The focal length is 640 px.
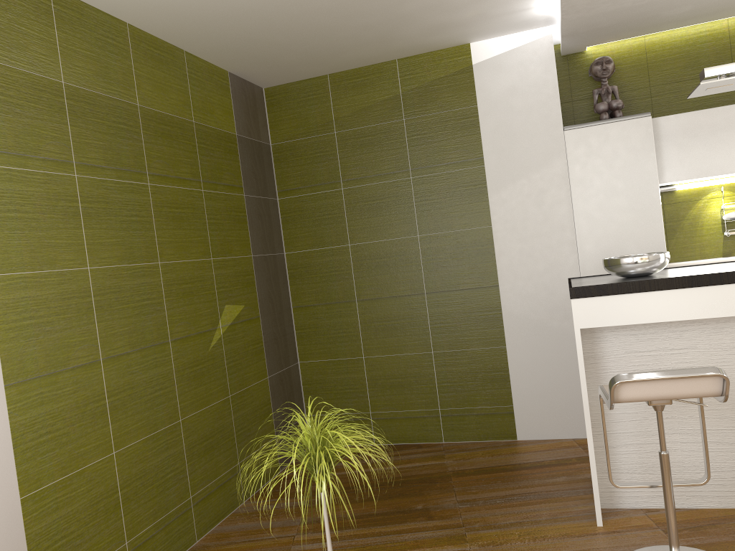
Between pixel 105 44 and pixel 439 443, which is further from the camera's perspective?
pixel 439 443

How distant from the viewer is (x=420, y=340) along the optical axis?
4.57 m

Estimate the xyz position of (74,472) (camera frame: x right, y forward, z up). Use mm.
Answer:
(-1212, 2632, -815)

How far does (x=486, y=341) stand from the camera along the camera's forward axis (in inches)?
174

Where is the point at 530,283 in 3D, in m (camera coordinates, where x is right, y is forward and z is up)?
(1.11, 4.32, -0.06)

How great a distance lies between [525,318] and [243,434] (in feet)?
6.60

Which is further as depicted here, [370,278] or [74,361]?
[370,278]

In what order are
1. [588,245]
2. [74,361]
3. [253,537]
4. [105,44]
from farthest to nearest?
[588,245] > [253,537] > [105,44] > [74,361]

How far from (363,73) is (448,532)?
3103mm

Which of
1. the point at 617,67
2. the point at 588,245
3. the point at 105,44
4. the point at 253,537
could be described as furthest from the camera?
the point at 617,67

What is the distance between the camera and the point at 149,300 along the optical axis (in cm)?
322

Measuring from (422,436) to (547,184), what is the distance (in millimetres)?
1981

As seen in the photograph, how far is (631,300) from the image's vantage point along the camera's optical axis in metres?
2.89

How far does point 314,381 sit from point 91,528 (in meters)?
2.29

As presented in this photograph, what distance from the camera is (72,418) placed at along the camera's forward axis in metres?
2.65

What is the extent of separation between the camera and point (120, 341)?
2.99 meters

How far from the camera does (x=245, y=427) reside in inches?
157

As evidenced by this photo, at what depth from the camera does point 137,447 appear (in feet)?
9.90

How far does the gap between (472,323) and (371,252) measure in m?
0.89

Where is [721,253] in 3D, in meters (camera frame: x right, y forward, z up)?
(2.44, 4.39, 0.15)

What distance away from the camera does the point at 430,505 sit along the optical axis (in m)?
3.49

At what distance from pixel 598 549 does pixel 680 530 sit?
0.40 meters

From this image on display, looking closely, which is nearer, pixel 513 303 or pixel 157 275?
pixel 157 275
